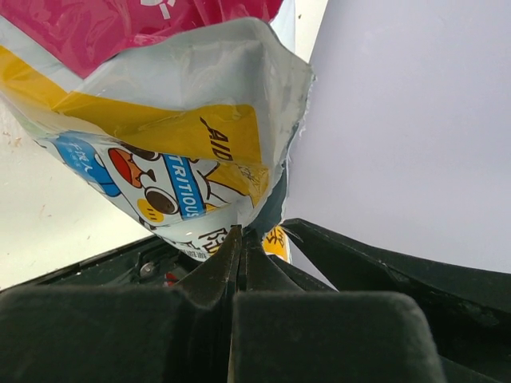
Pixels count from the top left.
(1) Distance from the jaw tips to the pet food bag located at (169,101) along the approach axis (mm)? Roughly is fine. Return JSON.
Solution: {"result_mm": 16}
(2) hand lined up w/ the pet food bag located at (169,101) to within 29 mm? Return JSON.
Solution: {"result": false}
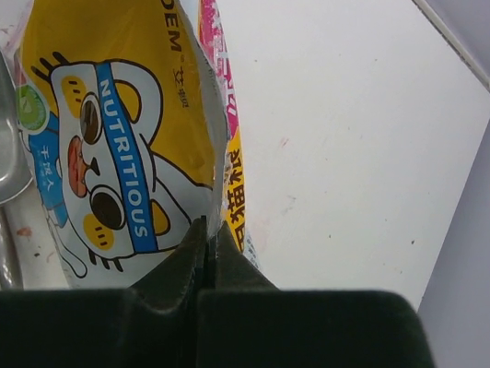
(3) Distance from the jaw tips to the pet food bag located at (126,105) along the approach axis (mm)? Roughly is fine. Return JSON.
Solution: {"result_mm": 52}
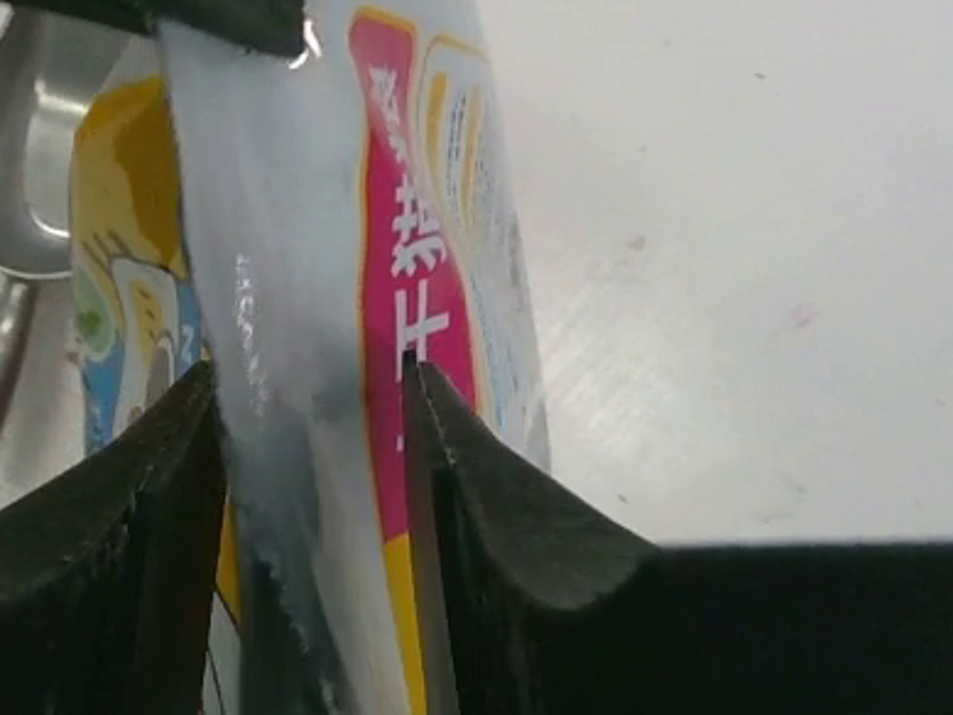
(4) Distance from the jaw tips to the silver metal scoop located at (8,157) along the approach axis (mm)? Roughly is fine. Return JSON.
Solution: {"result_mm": 211}
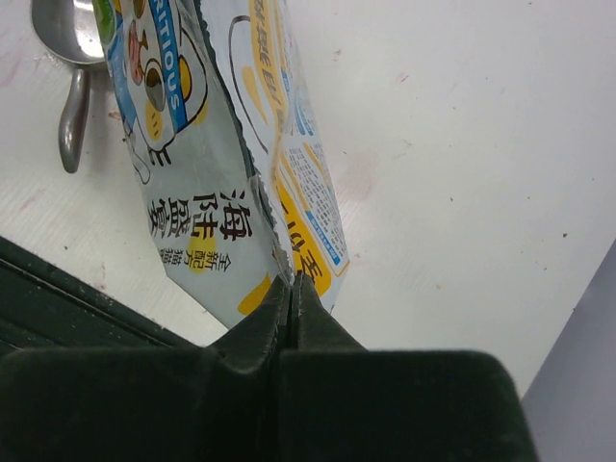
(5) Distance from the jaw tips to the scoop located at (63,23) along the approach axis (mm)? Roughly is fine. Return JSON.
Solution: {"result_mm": 299}
